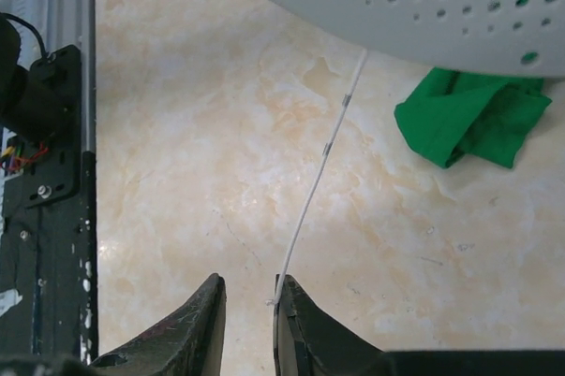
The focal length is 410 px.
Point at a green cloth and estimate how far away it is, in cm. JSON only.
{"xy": [468, 114], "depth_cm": 26.2}
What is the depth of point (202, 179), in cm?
37.1
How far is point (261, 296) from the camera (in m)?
0.32
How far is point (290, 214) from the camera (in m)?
0.33
